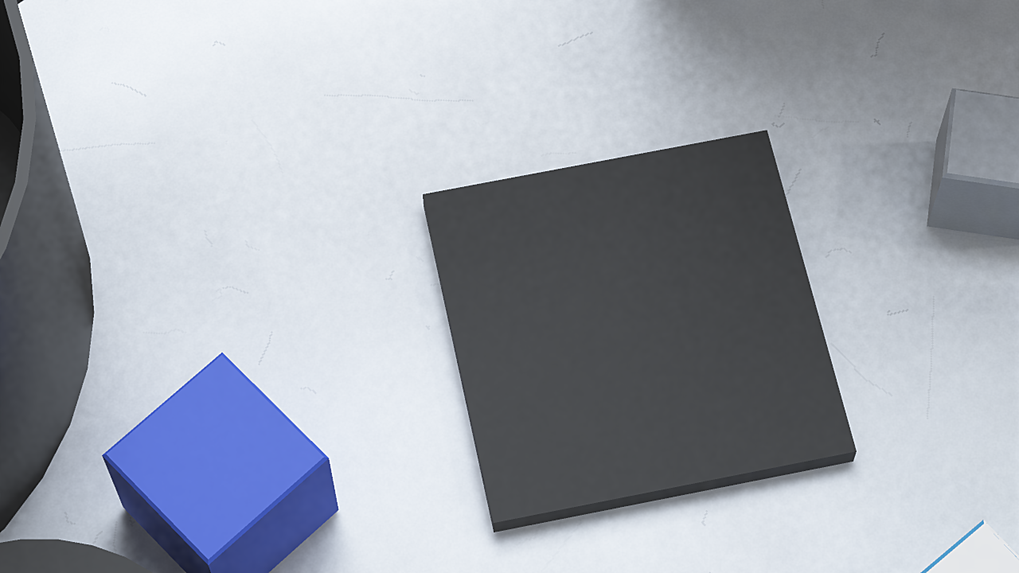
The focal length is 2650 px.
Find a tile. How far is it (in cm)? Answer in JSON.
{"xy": [634, 330], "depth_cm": 72.9}
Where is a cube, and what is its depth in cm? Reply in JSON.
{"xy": [223, 476], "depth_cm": 67.6}
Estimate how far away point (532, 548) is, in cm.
71.1
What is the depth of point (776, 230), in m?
0.741
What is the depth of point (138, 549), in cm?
71.2
